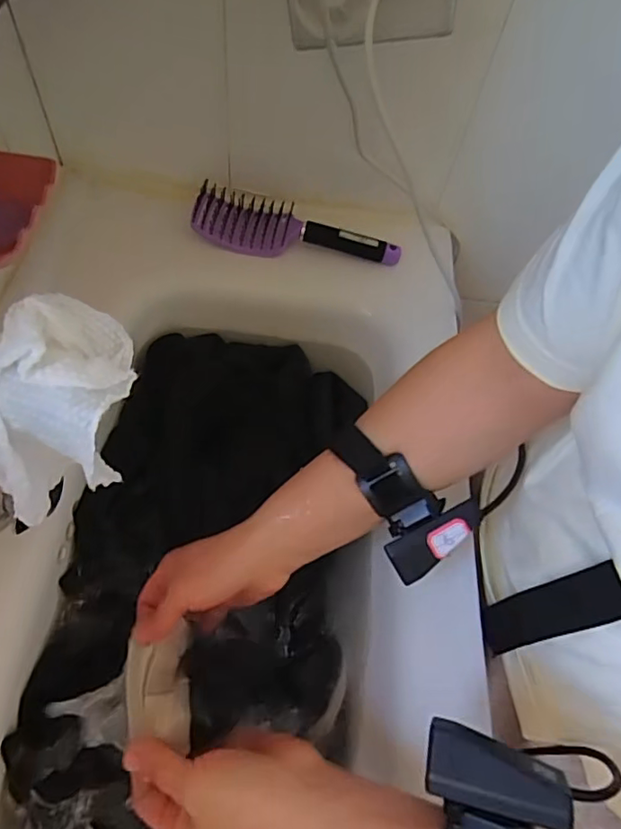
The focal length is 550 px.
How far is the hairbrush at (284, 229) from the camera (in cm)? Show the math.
Edges: (193, 207), (400, 261)
True span across the view ≈ 24.7 cm
Span in the image = √((400 − 193)² + (261 − 207)²) = 214 px
Distance from the camera = focal length × true span / span in the image = 550 × 24.7 / 214 = 63.5 cm
